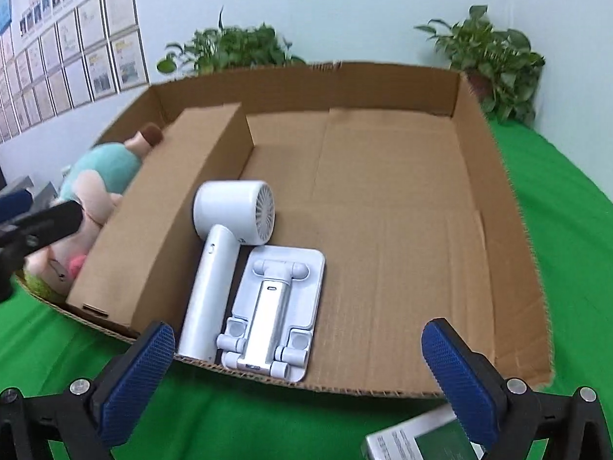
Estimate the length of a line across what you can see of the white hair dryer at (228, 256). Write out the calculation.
Actual size ≈ 11.0 cm
Edges: (220, 331), (237, 180)
Size in pixels = √((237 - 220)² + (331 - 180)²) = 152 px
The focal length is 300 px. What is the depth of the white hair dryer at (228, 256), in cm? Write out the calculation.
Distance = focal length · actual size / size in pixels = 300 · 11.0 / 152 = 21.7 cm
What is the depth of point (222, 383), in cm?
18.7
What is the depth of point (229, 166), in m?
0.289
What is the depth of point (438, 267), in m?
0.211
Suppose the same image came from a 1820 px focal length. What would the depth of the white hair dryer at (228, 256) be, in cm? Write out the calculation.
Distance = focal length · actual size / size in pixels = 1820 · 11.0 / 152 = 131.7 cm
